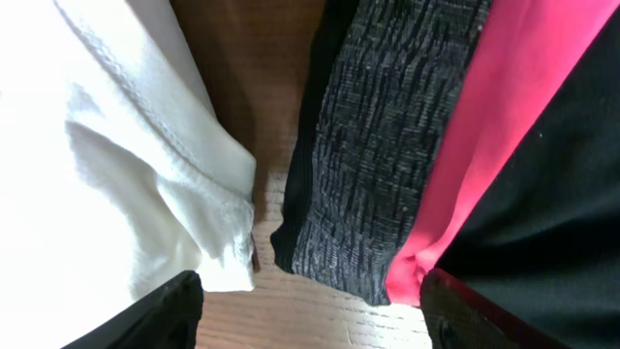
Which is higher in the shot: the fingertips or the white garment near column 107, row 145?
The white garment near column 107, row 145.
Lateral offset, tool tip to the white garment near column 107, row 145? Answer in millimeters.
52 mm left.
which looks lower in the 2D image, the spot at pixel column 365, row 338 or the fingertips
The spot at pixel column 365, row 338.
